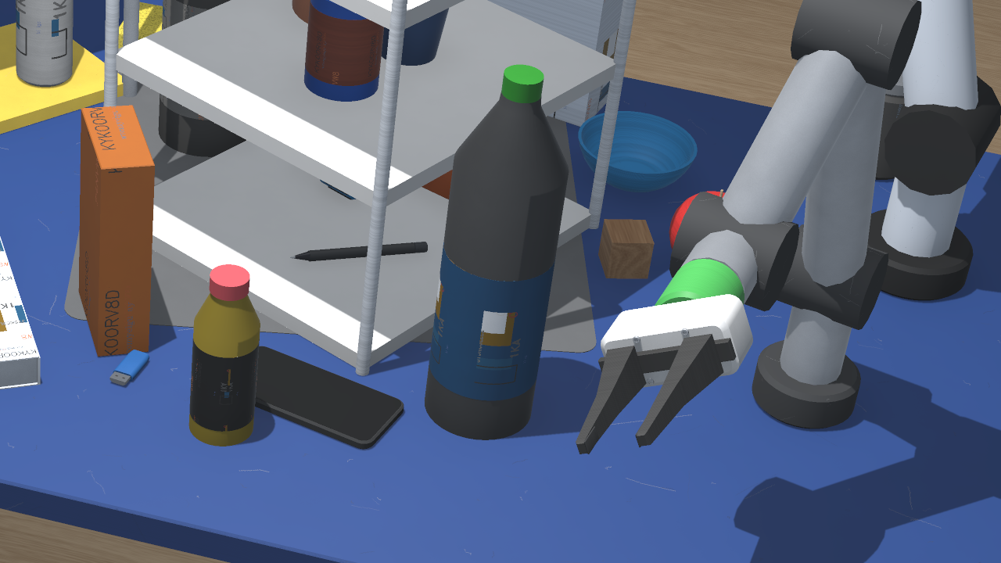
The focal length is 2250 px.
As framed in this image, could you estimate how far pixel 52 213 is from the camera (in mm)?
2000

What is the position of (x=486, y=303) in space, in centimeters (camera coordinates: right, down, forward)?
(-1.1, 1.7, 172.9)

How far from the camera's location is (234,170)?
2065 mm

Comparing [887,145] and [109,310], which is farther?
[887,145]

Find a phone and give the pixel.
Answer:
(323, 399)

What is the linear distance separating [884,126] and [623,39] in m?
0.341

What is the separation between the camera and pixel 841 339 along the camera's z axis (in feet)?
6.037

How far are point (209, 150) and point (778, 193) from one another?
704 mm

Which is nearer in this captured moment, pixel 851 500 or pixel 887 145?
pixel 851 500

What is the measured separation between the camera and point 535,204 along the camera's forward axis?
1.683 meters

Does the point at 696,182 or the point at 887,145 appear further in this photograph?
the point at 696,182

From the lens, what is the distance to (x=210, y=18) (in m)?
1.967

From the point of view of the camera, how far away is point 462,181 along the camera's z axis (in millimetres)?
1690

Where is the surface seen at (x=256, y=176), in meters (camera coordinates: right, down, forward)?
(-0.223, -0.096, 2.060)

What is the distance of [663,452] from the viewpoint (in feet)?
5.965

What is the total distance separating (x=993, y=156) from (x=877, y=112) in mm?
683

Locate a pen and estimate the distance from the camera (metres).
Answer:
(361,252), 1.964 metres

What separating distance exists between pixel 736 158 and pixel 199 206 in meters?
0.546

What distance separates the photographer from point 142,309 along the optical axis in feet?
5.973
